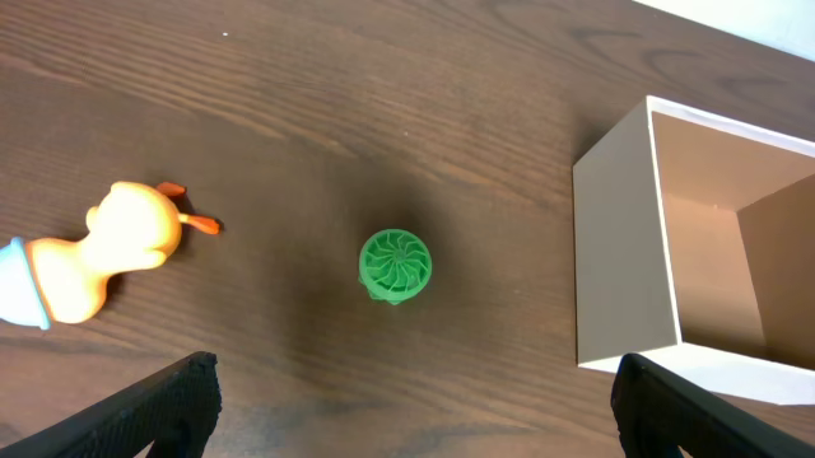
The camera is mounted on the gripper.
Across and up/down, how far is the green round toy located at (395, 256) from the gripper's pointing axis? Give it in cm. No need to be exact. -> You'd move 1 centimeter left and 7 centimeters down.
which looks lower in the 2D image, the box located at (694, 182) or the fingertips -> The fingertips are lower in the 2D image.
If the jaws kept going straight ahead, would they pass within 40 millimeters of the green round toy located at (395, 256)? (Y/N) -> N
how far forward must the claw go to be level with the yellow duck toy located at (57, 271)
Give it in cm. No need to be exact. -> Still 13 centimeters.
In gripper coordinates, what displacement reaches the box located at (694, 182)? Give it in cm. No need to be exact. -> It's 26 centimeters right, 5 centimeters down and 29 centimeters forward.
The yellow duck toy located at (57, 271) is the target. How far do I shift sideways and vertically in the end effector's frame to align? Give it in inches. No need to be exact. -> Shift 8 inches left and 2 inches down.
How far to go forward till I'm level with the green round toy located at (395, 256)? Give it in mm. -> 182 millimeters from the fingertips.
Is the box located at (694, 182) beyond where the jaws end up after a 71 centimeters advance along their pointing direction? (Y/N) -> N
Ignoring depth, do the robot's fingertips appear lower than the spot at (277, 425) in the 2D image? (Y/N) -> N.
